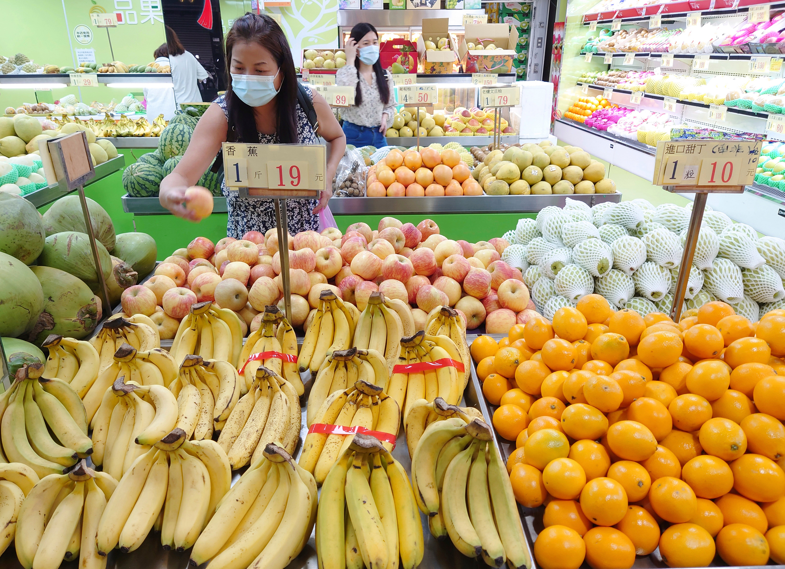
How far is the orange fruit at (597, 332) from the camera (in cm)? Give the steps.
Edges: (585, 339), (606, 325)
Real size ~ 7.5 cm
Apparent size = sqrt((606 - 585)**2 + (339 - 325)**2) = 25 px
Focal length ~ 480 px
Depth = focal length * real size / apparent size = 480 * 7.5 / 25 = 144.0 cm
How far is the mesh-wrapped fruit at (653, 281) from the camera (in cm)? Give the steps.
Edges: (632, 274), (667, 292)
Real size ~ 15.7 cm
Apparent size = sqrt((667 - 632)**2 + (292 - 274)**2) = 39 px
Depth = focal length * real size / apparent size = 480 * 15.7 / 39 = 193.2 cm
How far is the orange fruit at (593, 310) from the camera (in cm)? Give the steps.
Edges: (583, 296), (603, 322)
Real size ~ 10.0 cm
Apparent size = sqrt((603 - 583)**2 + (322 - 296)**2) = 33 px
Depth = focal length * real size / apparent size = 480 * 10.0 / 33 = 145.5 cm
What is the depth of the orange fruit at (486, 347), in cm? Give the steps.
Edges: (470, 354), (497, 342)
Real size ~ 9.7 cm
Apparent size = sqrt((497 - 470)**2 + (354 - 342)**2) = 30 px
Depth = focal length * real size / apparent size = 480 * 9.7 / 30 = 155.2 cm
